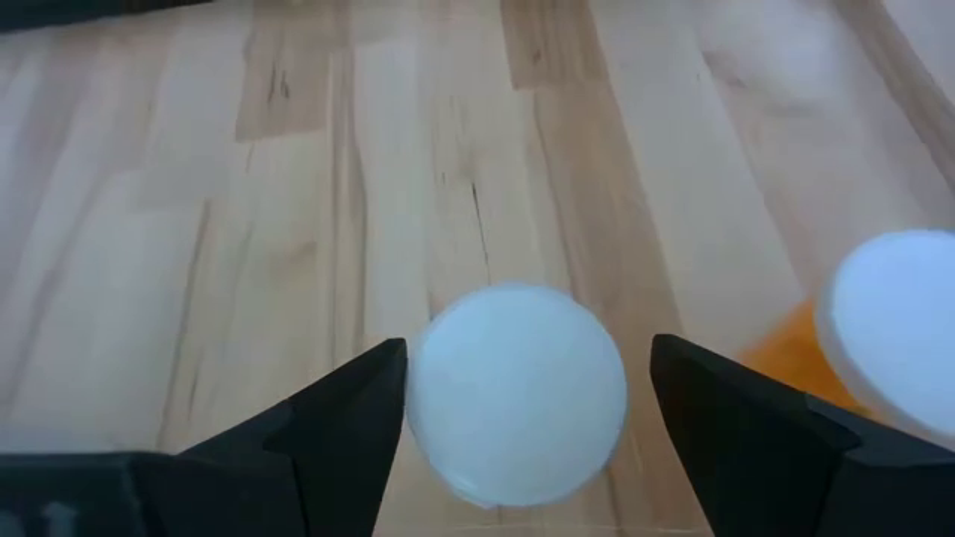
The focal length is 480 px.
Does the white cap at (515, 373) measure wider than 0.1 meters across? Answer: no
